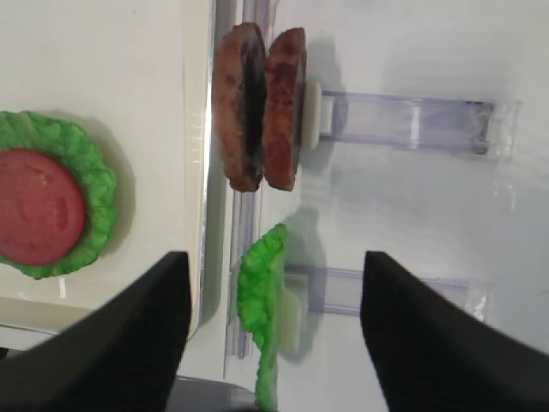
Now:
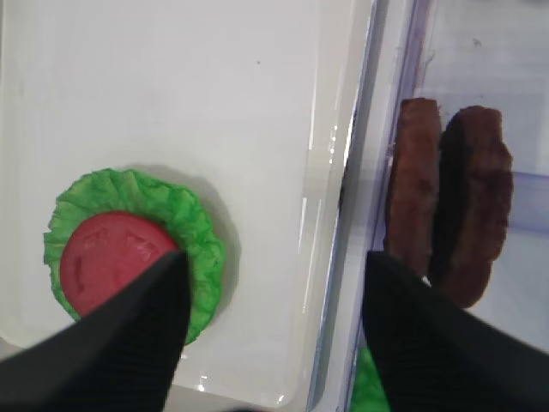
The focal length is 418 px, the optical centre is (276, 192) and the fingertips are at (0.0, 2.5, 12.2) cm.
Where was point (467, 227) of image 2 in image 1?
[266, 111]
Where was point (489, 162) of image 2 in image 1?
[277, 58]
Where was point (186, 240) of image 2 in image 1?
[80, 171]
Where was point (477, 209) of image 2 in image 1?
[270, 95]
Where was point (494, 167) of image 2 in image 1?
[280, 61]
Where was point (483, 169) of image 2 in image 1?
[272, 63]
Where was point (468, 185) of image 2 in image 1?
[264, 78]
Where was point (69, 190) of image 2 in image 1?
out of view
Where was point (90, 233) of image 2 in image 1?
out of view
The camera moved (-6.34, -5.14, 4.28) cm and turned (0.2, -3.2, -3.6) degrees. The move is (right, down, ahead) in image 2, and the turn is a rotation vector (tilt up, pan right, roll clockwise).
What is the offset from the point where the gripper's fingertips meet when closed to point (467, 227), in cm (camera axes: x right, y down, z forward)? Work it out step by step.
Match in image 1: (266, 111)
Lens distortion: small
Corrected for the turn = (266, 111) rotated by (-0.2, 3.2, 3.6) degrees = (294, 113)
Shift in x = 294 − 467 = -173 px
Pixels from centre = 294 − 276 = 18 px
Depth = (focal length × move right − pixels from centre × move ahead) ÷ shift = (418 × (-6.34) − 18 × 4.28) ÷ (-173) = (-2650.12 − 77.04) ÷ (-173) = -2727.16 ÷ (-173) = 15.8 cm
Right of the camera = (x − centre x) × depth ÷ focal length = (467 − 276) × 15.8 ÷ 418 = 7.2 cm
Down from the camera = (y − centre y) × depth ÷ focal length = (227 − 192) × 15.8 ÷ 418 = 1.3 cm
Offset = (right, down, depth) − fingertips = (7.2, 1.3, 15.8) − (0.0, 2.5, 12.2) = (7.2, -1.2, 3.6) cm
Would closing now pinch that exact spot? no
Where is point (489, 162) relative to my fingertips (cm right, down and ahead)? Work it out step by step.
Match in image 1: (277, 58)
Lens distortion: small
Corrected for the turn = (277, 58) rotated by (-0.2, 3.2, 3.6) degrees = (309, 60)
Shift in x = 309 − 489 = -180 px
Pixels from centre = 309 − 276 = 33 px
Depth = (focal length × move right − pixels from centre × move ahead) ÷ shift = (418 × (-6.34) − 33 × 4.28) ÷ (-180) = (-2650.12 − 141.24) ÷ (-180) = -2791.36 ÷ (-180) = 15.5 cm
Right of the camera = (x − centre x) × depth ÷ focal length = (489 − 276) × 15.5 ÷ 418 = 7.9 cm
Down from the camera = (y − centre y) × depth ÷ focal length = (162 − 192) × 15.5 ÷ 418 = -1.1 cm
Offset = (right, down, depth) − fingertips = (7.9, -1.1, 15.5) − (0.0, 2.5, 12.2) = (7.9, -3.6, 3.3) cm
Would closing now pinch that exact spot? no
